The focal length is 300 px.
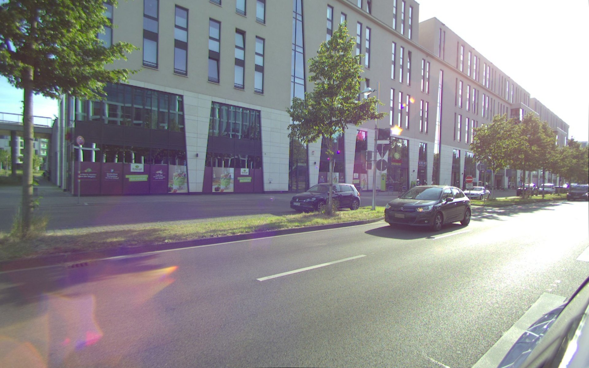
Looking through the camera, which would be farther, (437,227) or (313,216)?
(313,216)

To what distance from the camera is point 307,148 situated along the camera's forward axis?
29572mm

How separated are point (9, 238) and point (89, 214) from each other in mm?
6431

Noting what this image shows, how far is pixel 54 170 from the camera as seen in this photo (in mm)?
30239

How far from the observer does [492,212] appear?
1660 centimetres

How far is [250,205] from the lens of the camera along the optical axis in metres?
17.3

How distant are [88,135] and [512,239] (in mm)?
20857

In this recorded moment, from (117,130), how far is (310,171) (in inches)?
658

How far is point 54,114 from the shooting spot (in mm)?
31372

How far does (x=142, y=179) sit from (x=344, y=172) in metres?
20.5

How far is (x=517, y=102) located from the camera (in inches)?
2790

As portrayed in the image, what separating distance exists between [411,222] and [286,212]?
601cm

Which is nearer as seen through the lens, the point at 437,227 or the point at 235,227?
the point at 235,227

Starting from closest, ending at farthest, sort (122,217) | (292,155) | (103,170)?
1. (122,217)
2. (103,170)
3. (292,155)

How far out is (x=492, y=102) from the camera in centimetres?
6257

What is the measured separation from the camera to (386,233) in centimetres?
918

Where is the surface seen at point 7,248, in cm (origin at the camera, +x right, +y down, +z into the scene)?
(-520, 120, 559)

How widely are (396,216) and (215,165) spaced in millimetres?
16021

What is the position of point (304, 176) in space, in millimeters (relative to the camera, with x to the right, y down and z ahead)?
(1409, -359, 30140)

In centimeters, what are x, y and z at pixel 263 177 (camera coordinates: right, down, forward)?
(-230, -24, 2613)

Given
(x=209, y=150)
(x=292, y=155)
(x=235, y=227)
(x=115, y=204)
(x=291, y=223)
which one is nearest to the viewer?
(x=235, y=227)

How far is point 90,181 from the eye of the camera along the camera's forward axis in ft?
59.5

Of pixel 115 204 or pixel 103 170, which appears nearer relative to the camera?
pixel 115 204
